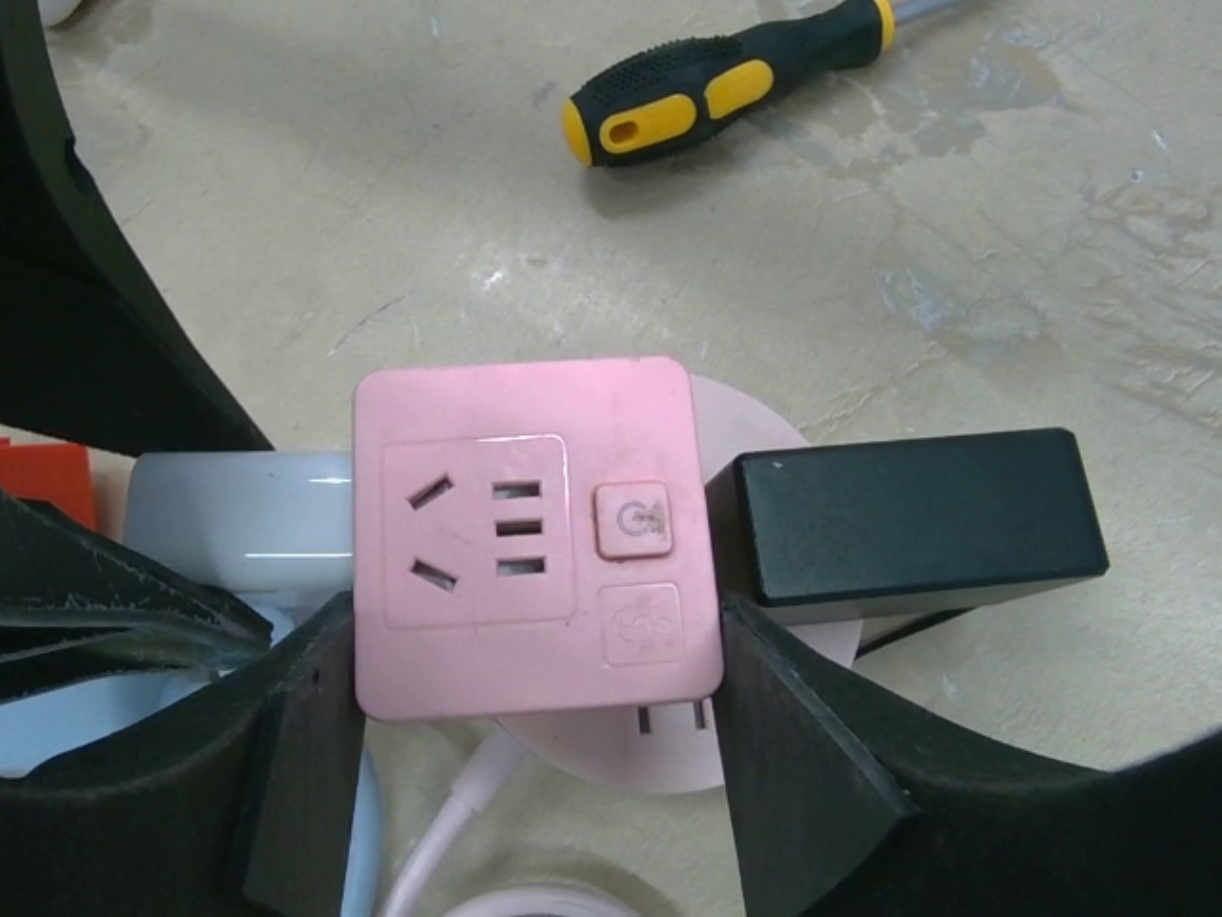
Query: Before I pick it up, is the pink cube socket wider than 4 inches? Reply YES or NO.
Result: NO.
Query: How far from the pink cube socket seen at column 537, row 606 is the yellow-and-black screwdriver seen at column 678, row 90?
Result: Measured in 3D, the distance from the yellow-and-black screwdriver seen at column 678, row 90 to the pink cube socket seen at column 537, row 606 is 6.7 inches.
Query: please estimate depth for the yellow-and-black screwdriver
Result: The distance between the lens and the yellow-and-black screwdriver is 9.3 inches.
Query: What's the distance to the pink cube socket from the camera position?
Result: The depth of the pink cube socket is 5.2 inches.
